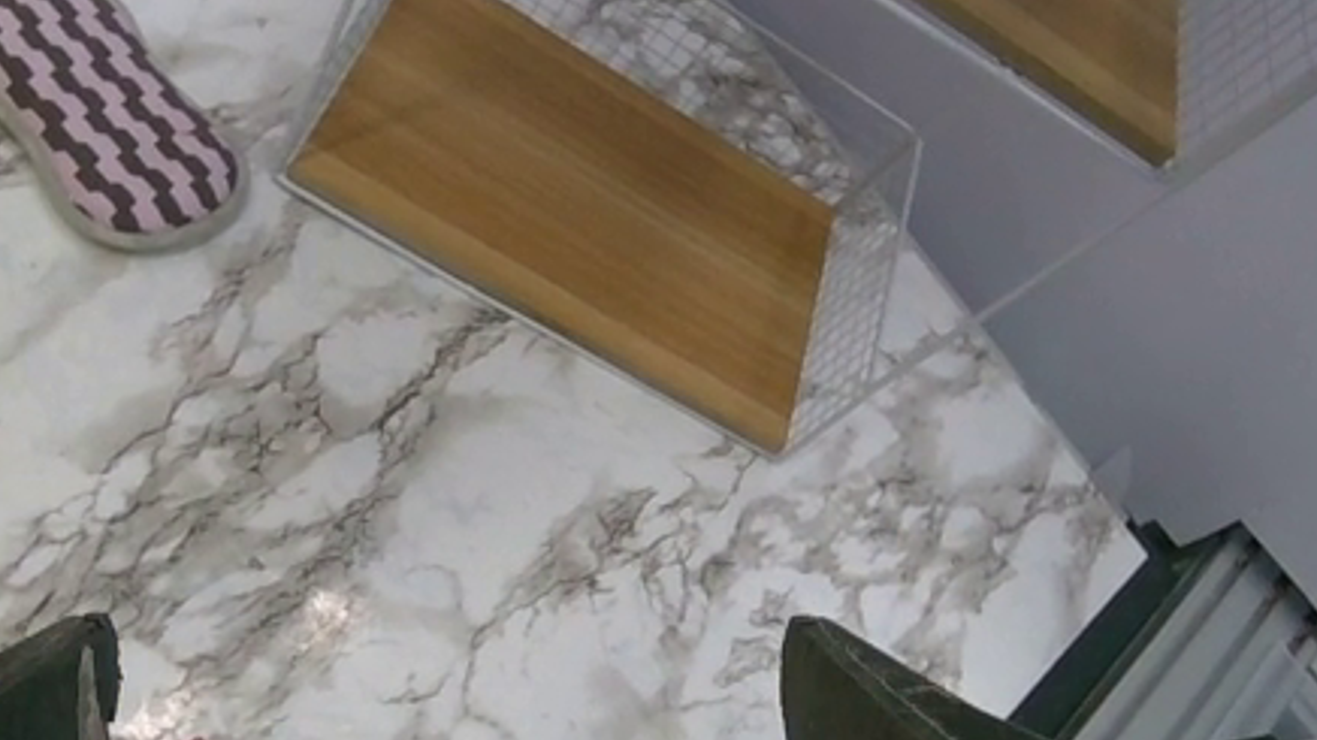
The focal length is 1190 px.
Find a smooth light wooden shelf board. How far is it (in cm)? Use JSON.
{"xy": [475, 134], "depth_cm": 62.6}
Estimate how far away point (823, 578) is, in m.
0.62
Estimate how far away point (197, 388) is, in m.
0.52
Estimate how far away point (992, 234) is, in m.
0.79
